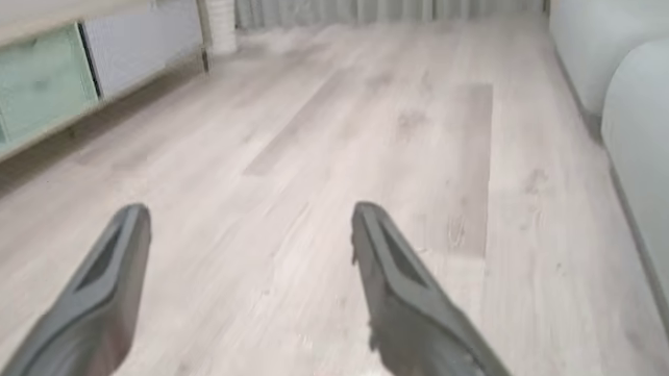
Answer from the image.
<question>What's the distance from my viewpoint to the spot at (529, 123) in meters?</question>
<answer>1.79</answer>
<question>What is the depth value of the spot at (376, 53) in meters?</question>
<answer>2.82</answer>
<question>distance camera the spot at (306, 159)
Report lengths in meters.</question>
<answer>1.68</answer>
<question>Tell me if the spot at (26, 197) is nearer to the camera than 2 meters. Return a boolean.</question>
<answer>true</answer>
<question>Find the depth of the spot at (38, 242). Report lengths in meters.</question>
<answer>1.34</answer>
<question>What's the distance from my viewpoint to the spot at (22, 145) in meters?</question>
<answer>1.64</answer>
